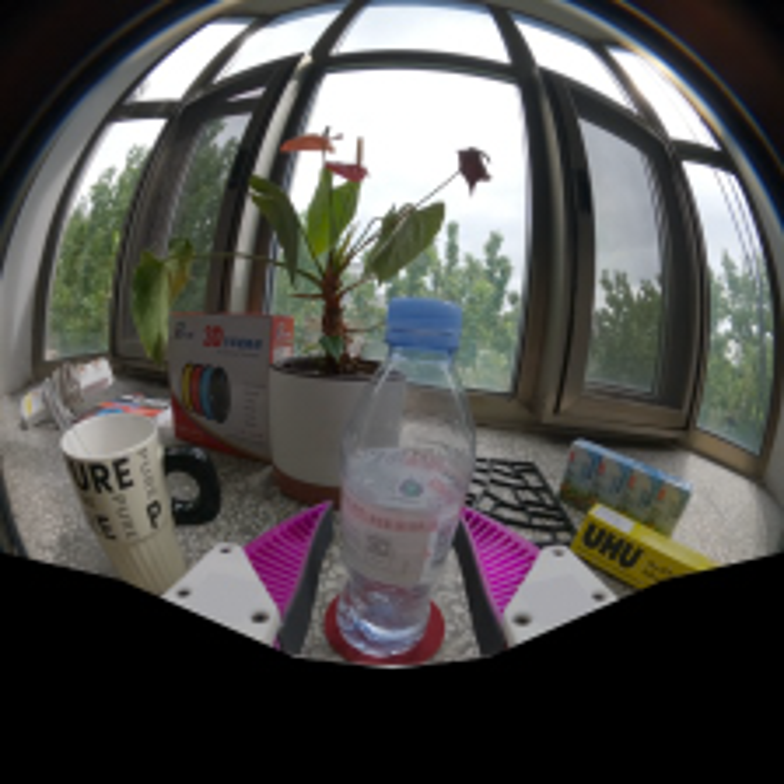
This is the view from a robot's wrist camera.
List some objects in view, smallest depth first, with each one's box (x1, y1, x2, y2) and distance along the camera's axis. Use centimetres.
- clear plastic water bottle: [336, 298, 476, 658], 11.5 cm
- potted plant: [133, 130, 490, 504], 29.5 cm
- black lattice trivet: [466, 458, 578, 546], 38.5 cm
- yellow UHU glue box: [168, 312, 294, 458], 38.6 cm

